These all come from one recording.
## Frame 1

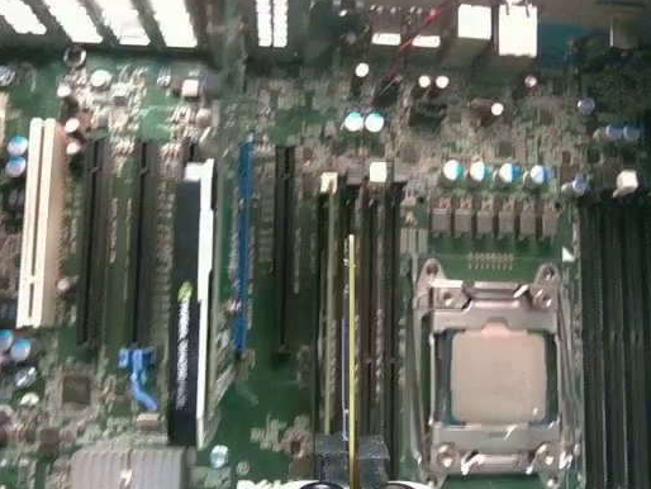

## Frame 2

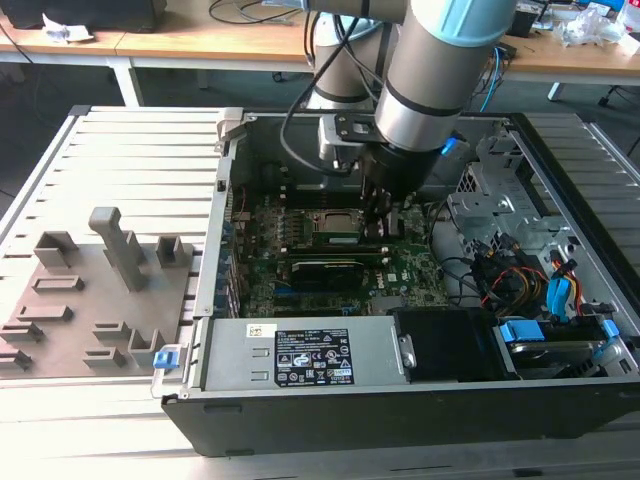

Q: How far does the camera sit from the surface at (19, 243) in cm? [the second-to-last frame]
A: 21.3 centimeters
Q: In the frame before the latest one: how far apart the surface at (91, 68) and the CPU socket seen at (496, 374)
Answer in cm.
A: 22.8 centimeters
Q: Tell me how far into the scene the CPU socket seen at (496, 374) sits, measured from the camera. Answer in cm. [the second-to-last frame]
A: 22.0 centimeters
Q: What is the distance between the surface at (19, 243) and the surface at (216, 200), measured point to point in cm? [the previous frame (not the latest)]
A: 11.3 centimeters
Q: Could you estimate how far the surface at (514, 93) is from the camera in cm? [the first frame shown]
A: 24.3 centimeters
